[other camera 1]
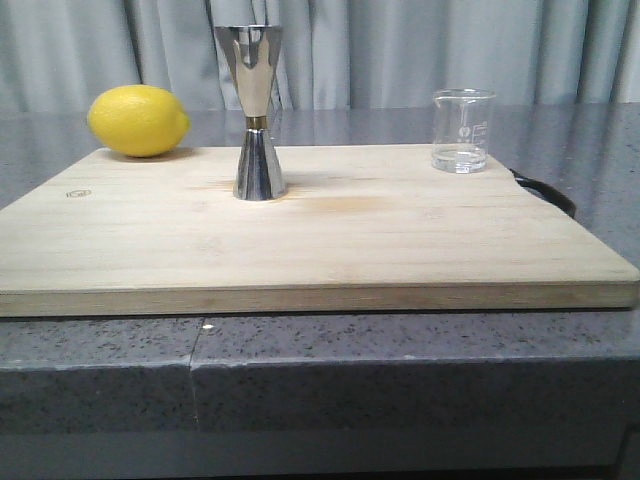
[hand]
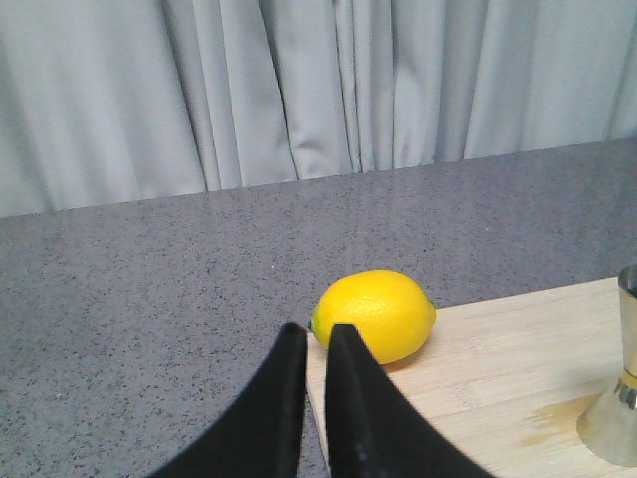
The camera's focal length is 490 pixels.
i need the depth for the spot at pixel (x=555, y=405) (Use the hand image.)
Maybe 33.1 cm.
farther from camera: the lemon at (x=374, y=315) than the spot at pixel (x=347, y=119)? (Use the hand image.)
No.
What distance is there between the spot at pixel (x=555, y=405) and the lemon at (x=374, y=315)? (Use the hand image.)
Estimated: 13.5 cm.
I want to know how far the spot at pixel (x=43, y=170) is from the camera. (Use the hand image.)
Close to 61.9 cm.
